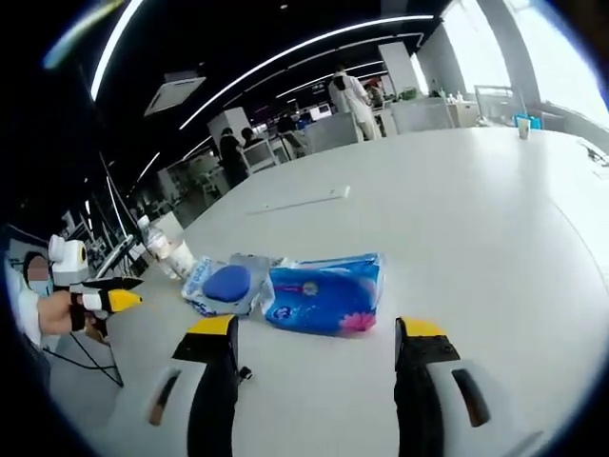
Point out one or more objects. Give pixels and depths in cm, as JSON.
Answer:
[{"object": "blue tissue pack", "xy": [324, 297], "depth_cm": 21.4}]

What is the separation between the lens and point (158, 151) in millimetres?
3885

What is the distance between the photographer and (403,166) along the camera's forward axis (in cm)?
46.5

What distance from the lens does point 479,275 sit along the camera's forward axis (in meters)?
0.156

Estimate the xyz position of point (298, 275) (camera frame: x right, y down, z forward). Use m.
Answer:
(-0.017, 0.051, 0.226)

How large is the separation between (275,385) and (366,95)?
2718mm

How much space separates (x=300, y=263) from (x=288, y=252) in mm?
44

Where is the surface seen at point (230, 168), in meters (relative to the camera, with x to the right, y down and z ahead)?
(-1.541, -1.172, 3.418)

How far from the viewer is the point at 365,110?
83.29 inches

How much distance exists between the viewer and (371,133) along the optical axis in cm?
228.2

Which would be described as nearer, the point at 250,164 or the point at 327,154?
the point at 327,154

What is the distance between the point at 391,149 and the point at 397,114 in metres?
0.786

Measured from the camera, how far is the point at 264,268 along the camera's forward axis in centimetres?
29.5

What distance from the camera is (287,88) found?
442.8 cm

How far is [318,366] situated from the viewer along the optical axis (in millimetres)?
155

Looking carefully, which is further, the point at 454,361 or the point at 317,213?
the point at 317,213

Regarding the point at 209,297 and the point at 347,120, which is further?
the point at 347,120

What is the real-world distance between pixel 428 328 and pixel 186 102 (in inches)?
196.82
